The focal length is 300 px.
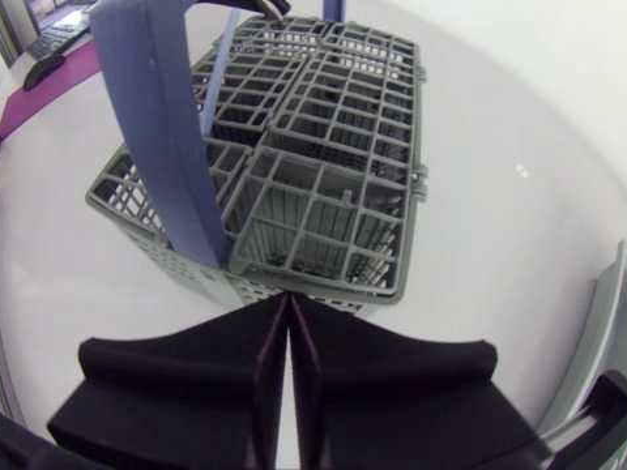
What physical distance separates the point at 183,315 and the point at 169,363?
190mm

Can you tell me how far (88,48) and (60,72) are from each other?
9.4 cm

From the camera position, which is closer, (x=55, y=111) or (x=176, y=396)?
(x=176, y=396)

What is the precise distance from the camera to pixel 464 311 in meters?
0.22

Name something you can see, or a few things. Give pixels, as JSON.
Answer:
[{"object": "basket wall", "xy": [318, 266]}]

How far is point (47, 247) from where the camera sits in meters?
0.22

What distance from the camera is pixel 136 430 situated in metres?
0.03

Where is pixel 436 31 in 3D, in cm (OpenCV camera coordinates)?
(27.7, -43.2, 49.2)

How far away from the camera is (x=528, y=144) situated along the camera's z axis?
1.091ft

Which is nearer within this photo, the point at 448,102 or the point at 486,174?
the point at 486,174

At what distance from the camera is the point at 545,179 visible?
303 mm

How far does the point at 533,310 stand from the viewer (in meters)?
0.22

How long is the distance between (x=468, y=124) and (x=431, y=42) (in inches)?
10.13

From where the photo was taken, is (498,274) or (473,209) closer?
(498,274)

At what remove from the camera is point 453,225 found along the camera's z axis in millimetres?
259

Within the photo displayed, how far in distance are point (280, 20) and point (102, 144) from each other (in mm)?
259

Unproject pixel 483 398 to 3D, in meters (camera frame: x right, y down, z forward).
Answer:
(0.029, 0.027, 0.038)

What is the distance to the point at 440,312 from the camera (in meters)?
0.22
